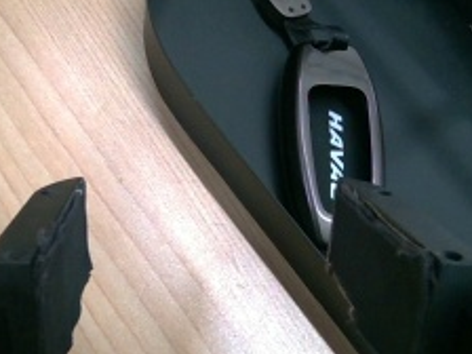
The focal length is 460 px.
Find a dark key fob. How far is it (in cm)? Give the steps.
Position in the image: (329, 123)
Endpoints: (282, 148), (381, 139)
Span in the image = sqrt((381 - 282)^2 + (148 - 139)^2) = 99 px
Actual span ≈ 4.1 cm
Distance = focal length * actual span / span in the image = 460 * 4.1 / 99 = 19.1 cm
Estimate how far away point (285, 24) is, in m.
0.210
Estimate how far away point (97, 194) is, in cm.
18.2
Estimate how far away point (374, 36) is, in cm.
21.9
